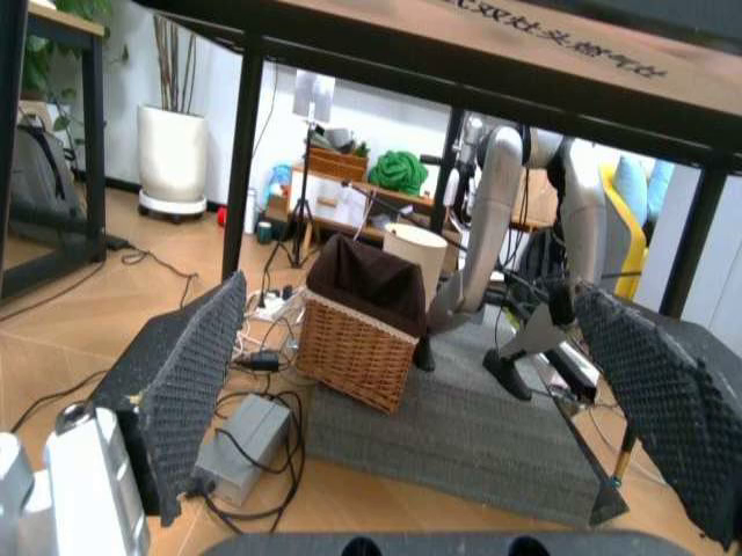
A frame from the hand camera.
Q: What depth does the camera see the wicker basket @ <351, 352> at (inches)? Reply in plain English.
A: From where the picture was taken, the wicker basket @ <351, 352> is about 38.6 inches away.
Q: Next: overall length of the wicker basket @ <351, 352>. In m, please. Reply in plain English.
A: Taking its longest dimension, the wicker basket @ <351, 352> measures about 0.285 meters.
